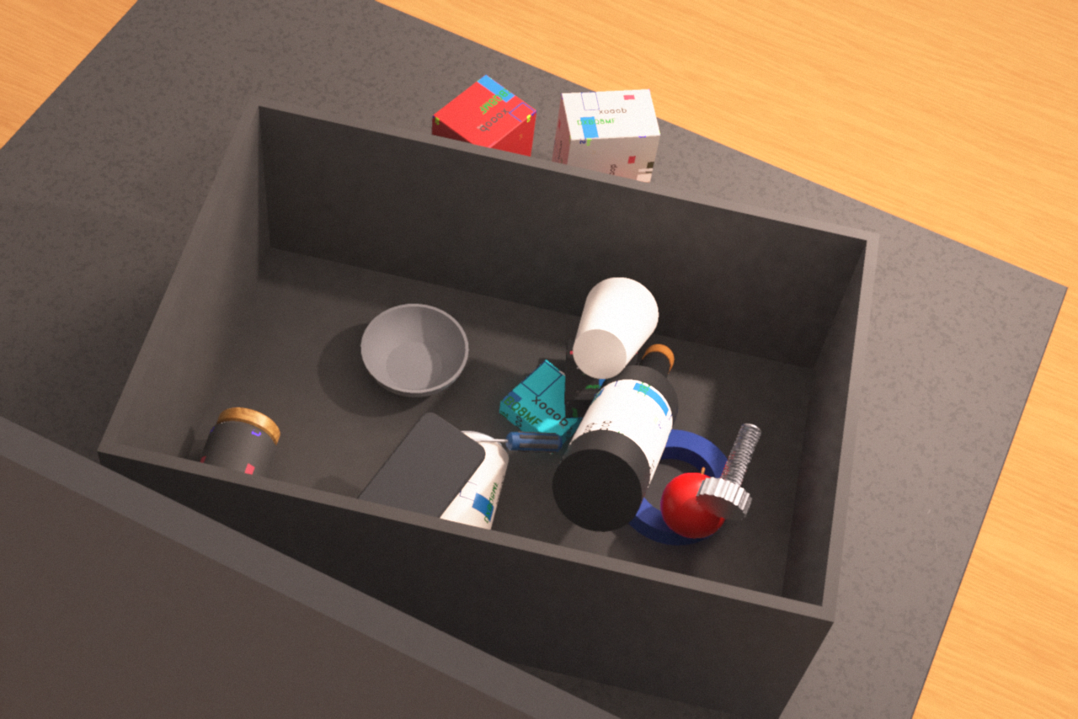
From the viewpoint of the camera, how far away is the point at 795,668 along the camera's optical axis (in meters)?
1.340

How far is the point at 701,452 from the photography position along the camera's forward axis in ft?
5.119

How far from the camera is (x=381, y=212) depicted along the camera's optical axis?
1.594 metres

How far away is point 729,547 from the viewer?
5.027 ft

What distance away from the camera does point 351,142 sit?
151.6cm

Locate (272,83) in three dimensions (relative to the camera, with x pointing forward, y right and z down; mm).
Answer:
(1812, -301, -311)

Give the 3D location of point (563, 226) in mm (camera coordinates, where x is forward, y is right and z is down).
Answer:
(1551, 24, -129)

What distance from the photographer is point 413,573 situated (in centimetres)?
134.6

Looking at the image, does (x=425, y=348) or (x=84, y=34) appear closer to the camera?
(x=425, y=348)

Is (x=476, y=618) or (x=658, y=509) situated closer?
(x=476, y=618)

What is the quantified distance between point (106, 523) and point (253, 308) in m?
0.775

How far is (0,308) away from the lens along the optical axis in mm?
1613

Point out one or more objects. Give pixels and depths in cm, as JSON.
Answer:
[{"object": "box", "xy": [540, 403], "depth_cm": 157.5}, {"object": "screwdriver", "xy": [530, 442], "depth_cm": 150.0}]

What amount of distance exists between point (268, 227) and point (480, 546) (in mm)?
522

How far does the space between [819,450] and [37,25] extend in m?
1.903

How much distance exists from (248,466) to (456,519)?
0.198 m

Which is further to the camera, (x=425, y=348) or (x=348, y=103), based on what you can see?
(x=348, y=103)

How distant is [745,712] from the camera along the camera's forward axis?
143.3 cm
